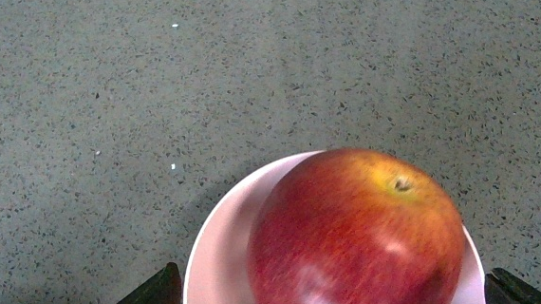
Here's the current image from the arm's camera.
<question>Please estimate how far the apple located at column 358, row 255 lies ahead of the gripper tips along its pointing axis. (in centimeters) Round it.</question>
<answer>1 cm</answer>
